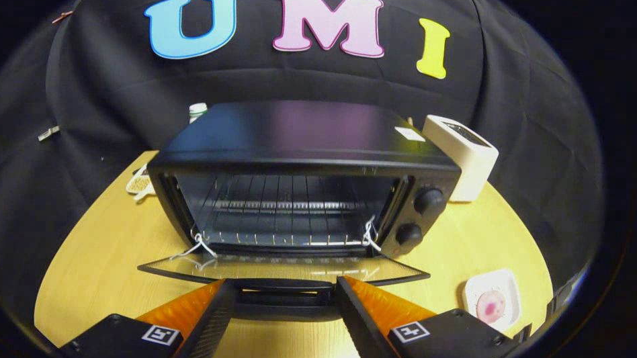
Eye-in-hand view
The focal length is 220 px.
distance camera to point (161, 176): 7 inches.
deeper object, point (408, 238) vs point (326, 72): Point (326, 72).
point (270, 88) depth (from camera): 26 inches.
